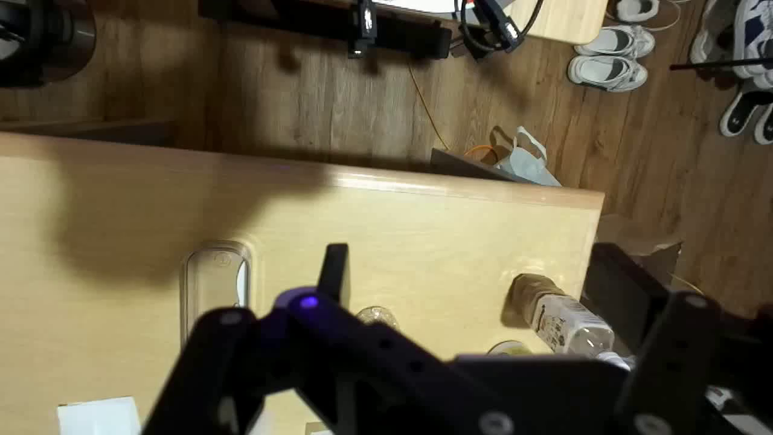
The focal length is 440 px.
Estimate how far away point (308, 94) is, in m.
1.31
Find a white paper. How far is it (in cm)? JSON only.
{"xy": [100, 417], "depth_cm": 63.0}
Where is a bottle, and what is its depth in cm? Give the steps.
Position in the image: (570, 328)
Edge pixels: (545, 341), (576, 301)
Apparent size = sqrt((576 - 545)^2 + (341 - 301)^2) = 51 px
True size: about 6.6 cm
Depth = focal length * true size / apparent size = 440 * 6.6 / 51 = 56.9 cm
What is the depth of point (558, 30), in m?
0.54
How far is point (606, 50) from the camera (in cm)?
134.0
